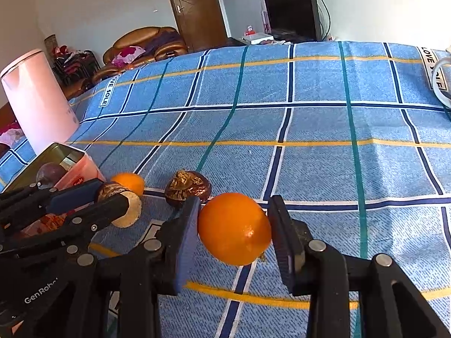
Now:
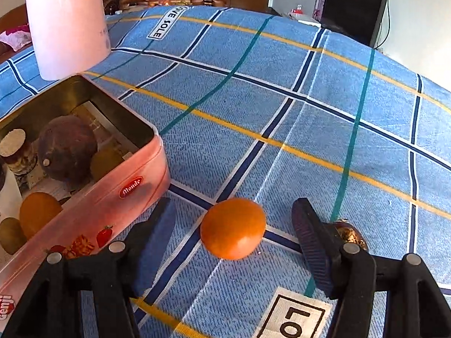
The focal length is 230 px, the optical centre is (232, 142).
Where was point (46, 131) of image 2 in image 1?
[40, 172]
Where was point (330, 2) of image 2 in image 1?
[272, 12]
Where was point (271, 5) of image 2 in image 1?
[230, 35]
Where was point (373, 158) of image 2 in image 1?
[245, 126]
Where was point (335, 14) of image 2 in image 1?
[282, 21]
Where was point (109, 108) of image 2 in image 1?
[74, 154]
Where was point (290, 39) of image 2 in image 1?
[184, 70]
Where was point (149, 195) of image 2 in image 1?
hidden
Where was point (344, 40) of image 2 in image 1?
[223, 51]
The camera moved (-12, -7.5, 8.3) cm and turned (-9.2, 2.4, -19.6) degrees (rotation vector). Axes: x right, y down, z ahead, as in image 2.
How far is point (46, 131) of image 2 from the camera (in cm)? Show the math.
Match in image 1: (40, 172)
Lens distortion: too large to triangulate
Depth by eye ≈ 12.2 cm
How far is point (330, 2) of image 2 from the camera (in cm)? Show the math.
Match in image 1: (272, 12)
Lens distortion: too large to triangulate
Depth by eye ≈ 154.7 cm
